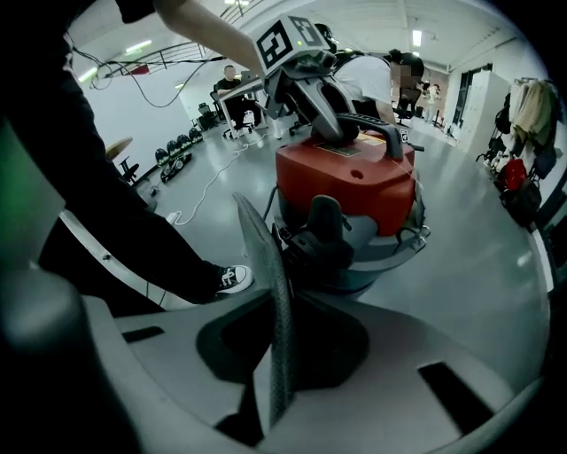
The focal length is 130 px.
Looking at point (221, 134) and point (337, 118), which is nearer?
point (337, 118)

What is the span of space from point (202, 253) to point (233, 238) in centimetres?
19.5

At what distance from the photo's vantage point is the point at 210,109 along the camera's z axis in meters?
4.158

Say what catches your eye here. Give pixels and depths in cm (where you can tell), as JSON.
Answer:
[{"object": "black fitting", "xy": [323, 226], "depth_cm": 12.4}, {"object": "handle", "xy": [372, 125], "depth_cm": 12.2}, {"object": "grey drum", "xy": [390, 258], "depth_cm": 16.2}, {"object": "thin grey dust bag", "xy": [267, 285]}]

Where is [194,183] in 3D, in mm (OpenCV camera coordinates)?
(-947, -424, 1214)

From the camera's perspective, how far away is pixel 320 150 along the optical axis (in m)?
0.161

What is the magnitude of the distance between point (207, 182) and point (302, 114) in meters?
1.280

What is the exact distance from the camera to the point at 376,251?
153 millimetres

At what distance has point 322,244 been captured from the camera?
0.415 ft

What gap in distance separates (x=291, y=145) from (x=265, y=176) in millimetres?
877

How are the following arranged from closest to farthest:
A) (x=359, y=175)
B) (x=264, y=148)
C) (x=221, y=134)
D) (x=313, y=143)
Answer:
1. (x=359, y=175)
2. (x=313, y=143)
3. (x=264, y=148)
4. (x=221, y=134)

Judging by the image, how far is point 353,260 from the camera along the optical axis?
0.163 meters

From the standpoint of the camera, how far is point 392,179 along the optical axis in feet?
0.373

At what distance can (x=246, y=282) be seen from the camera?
0.487 meters

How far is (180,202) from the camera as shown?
1049 millimetres

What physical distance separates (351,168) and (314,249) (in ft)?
0.302

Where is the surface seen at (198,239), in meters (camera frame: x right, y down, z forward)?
(-0.520, 0.092, 0.716)

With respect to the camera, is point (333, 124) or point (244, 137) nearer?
point (333, 124)
